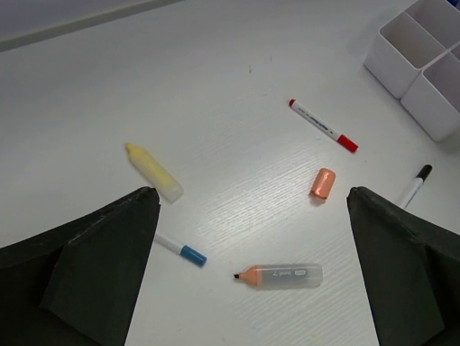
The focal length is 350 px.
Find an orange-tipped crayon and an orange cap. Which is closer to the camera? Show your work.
Orange-tipped crayon: at (277, 275), depth ≈ 40.3 cm
Orange cap: at (322, 183), depth ≈ 46.4 cm
Compare the depths: 40.3 < 46.4
Closer: orange-tipped crayon
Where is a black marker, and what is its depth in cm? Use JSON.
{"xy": [414, 187], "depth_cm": 48.6}
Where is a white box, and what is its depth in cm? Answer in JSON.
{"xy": [430, 106], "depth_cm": 51.3}
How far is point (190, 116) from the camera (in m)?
0.505
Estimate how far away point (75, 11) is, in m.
0.577
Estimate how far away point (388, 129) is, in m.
0.538
